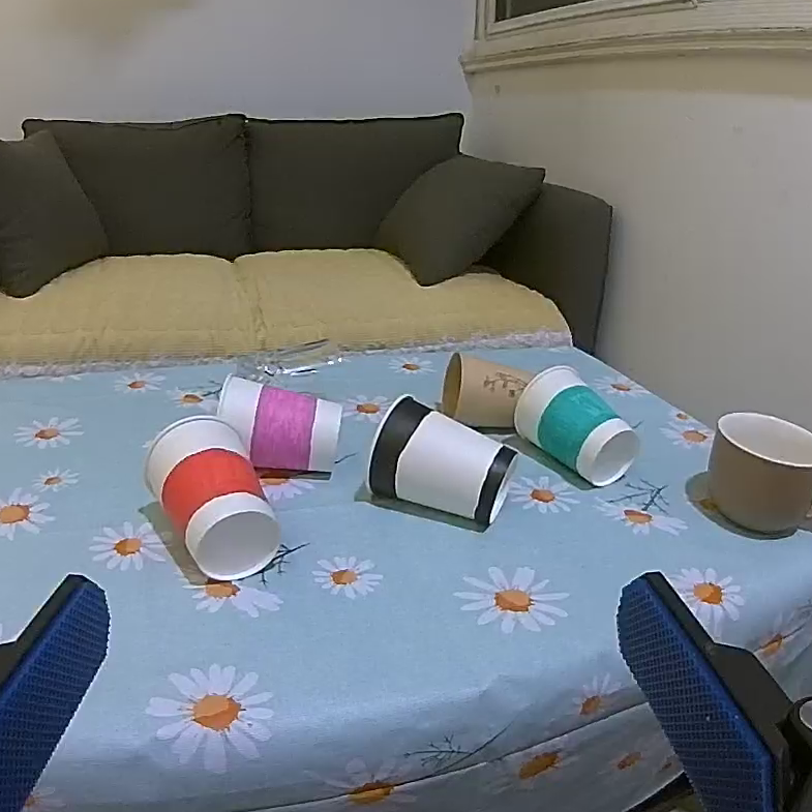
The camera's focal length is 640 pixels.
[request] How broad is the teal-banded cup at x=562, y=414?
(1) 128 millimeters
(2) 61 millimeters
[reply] (2)
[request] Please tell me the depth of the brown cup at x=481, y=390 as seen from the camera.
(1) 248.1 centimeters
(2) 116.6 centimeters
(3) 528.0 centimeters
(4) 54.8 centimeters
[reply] (4)
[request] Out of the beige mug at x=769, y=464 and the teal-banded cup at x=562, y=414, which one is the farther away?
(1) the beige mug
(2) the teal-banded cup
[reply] (2)
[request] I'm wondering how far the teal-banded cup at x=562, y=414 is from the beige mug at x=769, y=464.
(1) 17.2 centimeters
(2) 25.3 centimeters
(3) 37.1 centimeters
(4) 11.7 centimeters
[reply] (1)
